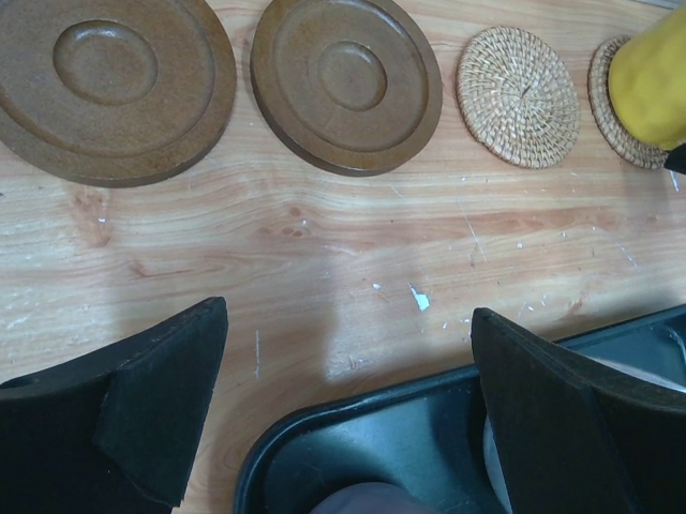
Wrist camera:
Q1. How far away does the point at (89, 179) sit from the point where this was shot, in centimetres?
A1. 17.4

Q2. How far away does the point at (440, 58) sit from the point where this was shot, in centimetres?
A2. 25.9

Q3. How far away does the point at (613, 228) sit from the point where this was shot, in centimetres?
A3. 29.7

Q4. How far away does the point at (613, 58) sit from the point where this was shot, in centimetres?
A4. 30.4

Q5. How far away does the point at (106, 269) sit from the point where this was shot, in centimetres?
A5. 18.1

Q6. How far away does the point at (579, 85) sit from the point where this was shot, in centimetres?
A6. 30.1

